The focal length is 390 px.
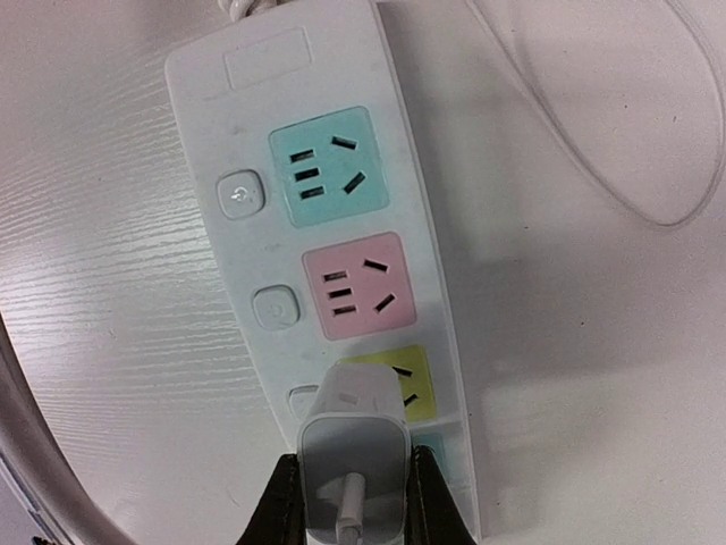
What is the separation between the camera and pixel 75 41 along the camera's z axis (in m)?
0.139

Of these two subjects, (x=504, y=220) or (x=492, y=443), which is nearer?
(x=504, y=220)

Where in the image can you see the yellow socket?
[408, 376]

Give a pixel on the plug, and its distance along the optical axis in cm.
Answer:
(353, 455), 8.7 cm

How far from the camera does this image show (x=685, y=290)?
0.499 ft

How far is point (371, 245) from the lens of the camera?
0.419ft

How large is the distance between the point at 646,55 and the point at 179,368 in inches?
10.80

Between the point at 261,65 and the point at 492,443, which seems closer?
the point at 261,65

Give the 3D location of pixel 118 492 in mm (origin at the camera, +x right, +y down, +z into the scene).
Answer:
(-178, 165, 225)

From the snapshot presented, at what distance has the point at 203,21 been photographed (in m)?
0.136

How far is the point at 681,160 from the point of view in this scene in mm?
135

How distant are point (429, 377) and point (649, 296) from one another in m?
0.122

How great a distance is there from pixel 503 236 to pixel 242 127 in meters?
0.109

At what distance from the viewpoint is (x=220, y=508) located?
0.703 feet

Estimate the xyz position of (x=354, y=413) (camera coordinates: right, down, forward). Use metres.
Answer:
(0.000, 0.033, 0.087)

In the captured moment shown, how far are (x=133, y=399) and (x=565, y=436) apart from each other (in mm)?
245

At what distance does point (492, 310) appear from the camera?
16.3cm

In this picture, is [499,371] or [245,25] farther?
[499,371]

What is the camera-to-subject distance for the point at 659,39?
120 millimetres
